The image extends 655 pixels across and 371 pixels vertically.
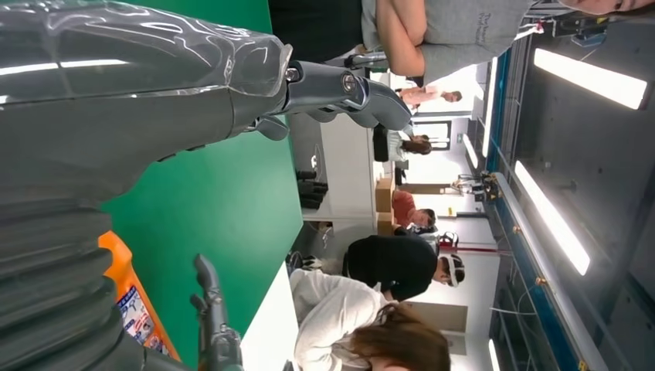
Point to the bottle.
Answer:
[127,282]

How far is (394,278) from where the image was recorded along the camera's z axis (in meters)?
1.998
